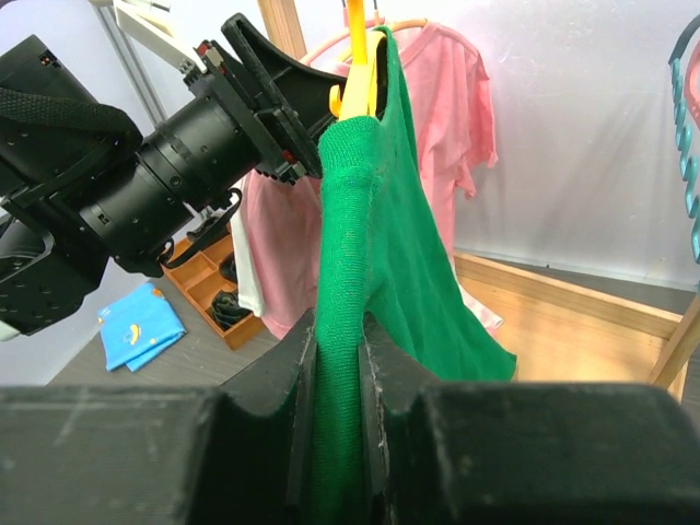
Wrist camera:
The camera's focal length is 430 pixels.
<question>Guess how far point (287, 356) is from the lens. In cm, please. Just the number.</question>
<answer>9.9</answer>
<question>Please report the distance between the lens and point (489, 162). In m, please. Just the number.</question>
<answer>0.662</answer>
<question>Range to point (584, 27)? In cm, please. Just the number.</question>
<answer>56.4</answer>
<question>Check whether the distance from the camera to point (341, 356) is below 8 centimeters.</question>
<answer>No</answer>
